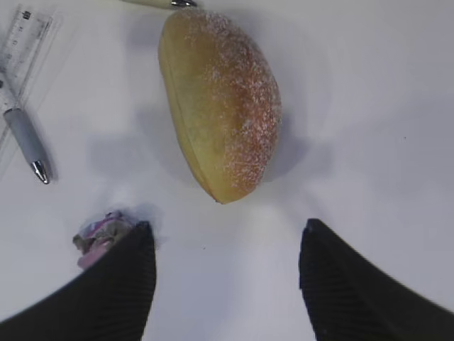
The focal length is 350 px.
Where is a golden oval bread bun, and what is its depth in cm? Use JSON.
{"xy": [220, 99], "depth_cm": 17.3}
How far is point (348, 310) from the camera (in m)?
0.079
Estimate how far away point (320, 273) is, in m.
0.097
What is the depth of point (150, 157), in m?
0.236
